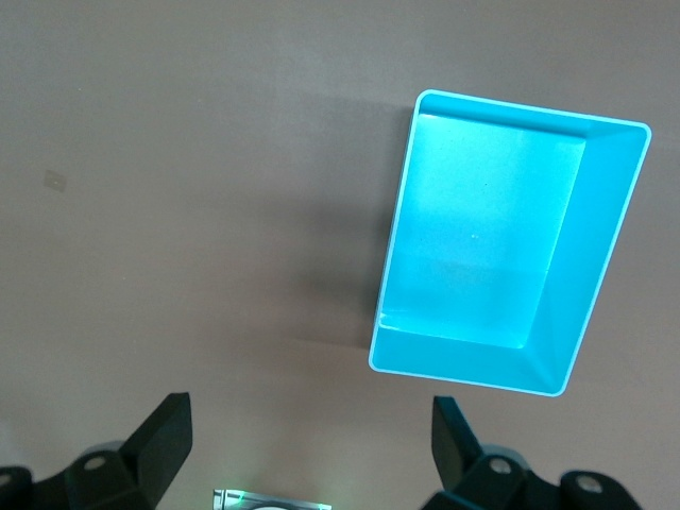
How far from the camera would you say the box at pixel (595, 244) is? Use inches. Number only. 18.3
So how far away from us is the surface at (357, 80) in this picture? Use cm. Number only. 49.8
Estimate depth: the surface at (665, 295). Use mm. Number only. 558
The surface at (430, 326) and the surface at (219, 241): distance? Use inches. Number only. 12.5
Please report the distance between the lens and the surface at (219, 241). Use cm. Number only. 55.9
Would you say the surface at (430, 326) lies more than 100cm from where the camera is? no
